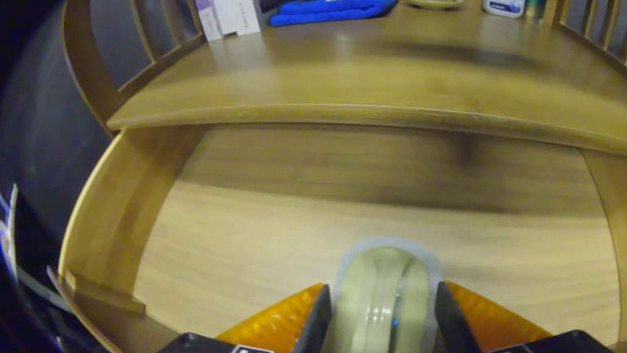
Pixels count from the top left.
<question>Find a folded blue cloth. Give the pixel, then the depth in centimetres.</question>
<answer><333, 8>, 25.1 centimetres</answer>
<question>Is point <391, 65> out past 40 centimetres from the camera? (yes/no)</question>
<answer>no</answer>
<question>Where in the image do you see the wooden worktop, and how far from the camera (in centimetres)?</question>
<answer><379, 82>, 13.8 centimetres</answer>
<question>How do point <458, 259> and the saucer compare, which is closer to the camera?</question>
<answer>point <458, 259></answer>
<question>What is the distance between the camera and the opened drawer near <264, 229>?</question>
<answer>22.1 centimetres</answer>
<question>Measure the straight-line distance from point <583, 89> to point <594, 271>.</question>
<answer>17.3 centimetres</answer>
